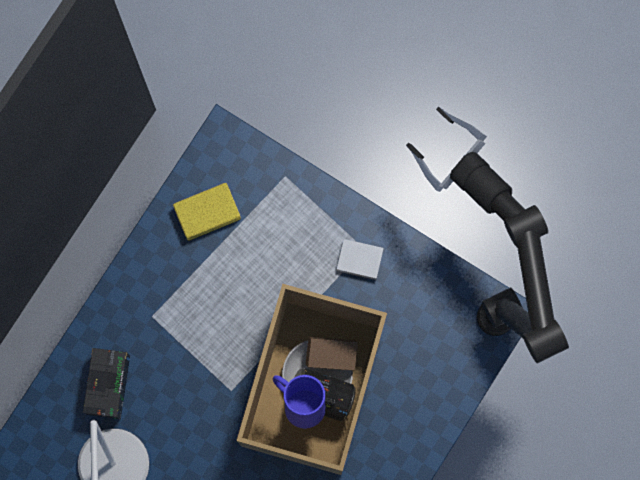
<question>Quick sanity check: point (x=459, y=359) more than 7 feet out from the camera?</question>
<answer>yes</answer>
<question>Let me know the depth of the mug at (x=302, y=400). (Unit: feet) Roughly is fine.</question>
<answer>12 feet</answer>
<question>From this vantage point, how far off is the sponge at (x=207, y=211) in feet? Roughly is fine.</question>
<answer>13 feet</answer>
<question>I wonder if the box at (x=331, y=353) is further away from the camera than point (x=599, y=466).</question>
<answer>no</answer>
